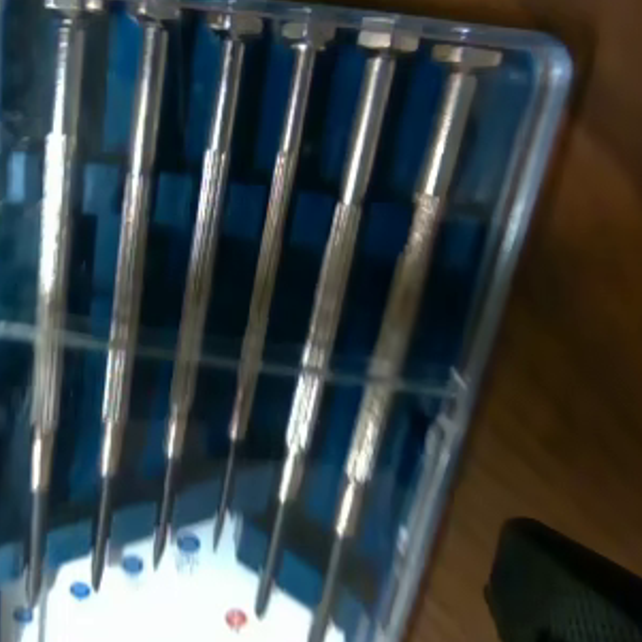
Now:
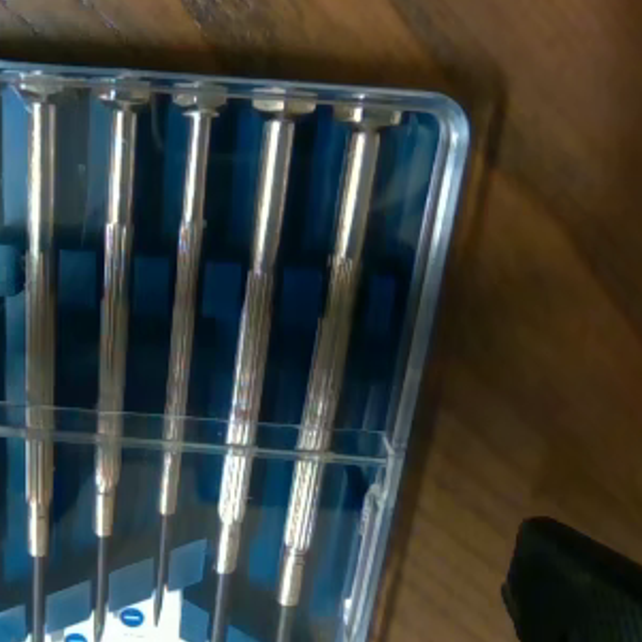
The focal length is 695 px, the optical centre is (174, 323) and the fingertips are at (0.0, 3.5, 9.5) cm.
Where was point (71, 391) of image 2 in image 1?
[155, 309]
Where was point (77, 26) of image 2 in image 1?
out of view
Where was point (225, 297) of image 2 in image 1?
[312, 227]
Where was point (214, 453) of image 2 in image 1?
[288, 376]
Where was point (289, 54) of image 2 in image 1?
out of view
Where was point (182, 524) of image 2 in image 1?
[249, 449]
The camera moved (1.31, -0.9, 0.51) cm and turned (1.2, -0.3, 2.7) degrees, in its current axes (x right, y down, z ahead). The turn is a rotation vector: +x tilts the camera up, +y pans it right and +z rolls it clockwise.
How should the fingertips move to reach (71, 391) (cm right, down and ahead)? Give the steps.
In image 1: (155, 309)
Lens distortion: small
With the camera's turn undone = (155, 309) rotated by (-1.2, 0.3, -2.7) degrees = (158, 324)
Parallax in x = 158 - 71 = 87 px
Pixels from centre = 158 - 174 = -16 px
Depth = (focal length × move right - pixels from centre × move ahead) / parallax = (695 × 1.31 - (-16) × 0.51) / 87 = (910.45 - (-8.16)) / 87 = 918.61 / 87 = 10.6 cm
Right of the camera = (x - centre x) × depth / focal length = (71 - 174) × 10.6 / 695 = -1.6 cm
Down from the camera = (y - centre y) × depth / focal length = (391 - 323) × 10.6 / 695 = 1.0 cm
Offset = (right, down, depth) - fingertips = (-1.6, 1.0, 10.6) - (0.0, 3.5, 9.5) = (-1.6, -2.5, 1.1) cm
Between the fingers? no
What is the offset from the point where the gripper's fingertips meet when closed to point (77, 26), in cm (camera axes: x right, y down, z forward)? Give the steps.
In image 1: out of view, so can't triangulate
Depth by eye ≈ 8.8 cm
Right of the camera = (x - centre x) × depth / focal length = (77 - 174) × 8.8 / 695 = -1.2 cm
Down from the camera = (y - centre y) × depth / focal length = (26 - 323) × 8.8 / 695 = -3.8 cm
Offset = (right, down, depth) - fingertips = (-1.2, -3.8, 8.8) - (0.0, 3.5, 9.5) = (-1.2, -7.3, -0.7) cm
Between the fingers? no
